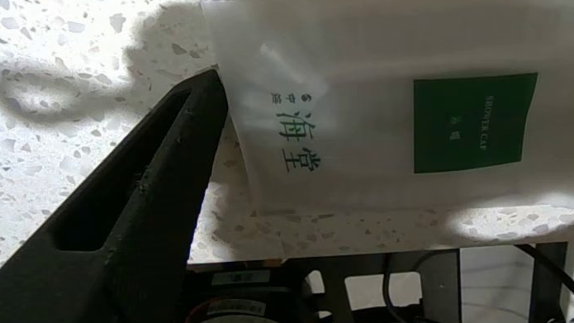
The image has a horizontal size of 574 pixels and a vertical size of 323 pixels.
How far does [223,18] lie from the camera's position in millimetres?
121

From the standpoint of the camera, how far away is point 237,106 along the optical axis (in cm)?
13.7

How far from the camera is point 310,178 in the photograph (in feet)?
0.492

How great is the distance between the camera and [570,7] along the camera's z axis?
0.105 metres

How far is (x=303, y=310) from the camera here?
0.395 meters

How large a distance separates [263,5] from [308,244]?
82 mm

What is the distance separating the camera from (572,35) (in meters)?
0.109

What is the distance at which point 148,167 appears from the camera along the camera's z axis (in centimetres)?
10.6

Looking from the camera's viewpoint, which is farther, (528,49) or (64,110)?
(64,110)

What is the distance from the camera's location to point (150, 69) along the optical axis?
0.442 ft

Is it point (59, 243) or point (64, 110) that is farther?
point (64, 110)

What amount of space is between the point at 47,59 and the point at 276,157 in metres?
0.059

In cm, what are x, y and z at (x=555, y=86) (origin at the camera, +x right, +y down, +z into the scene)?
(6.4, -1.8, 11.9)

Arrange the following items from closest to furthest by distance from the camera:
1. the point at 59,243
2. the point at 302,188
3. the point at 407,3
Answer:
1. the point at 59,243
2. the point at 407,3
3. the point at 302,188

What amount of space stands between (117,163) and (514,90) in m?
0.087

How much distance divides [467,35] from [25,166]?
12.4cm

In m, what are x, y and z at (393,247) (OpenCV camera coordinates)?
(0.034, 0.027, 0.171)

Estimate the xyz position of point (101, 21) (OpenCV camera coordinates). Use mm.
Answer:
(-41, -32, 128)

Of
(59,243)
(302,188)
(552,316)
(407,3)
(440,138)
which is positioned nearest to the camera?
(59,243)

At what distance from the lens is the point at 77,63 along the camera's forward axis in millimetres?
137

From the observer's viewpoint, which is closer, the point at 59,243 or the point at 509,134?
the point at 59,243
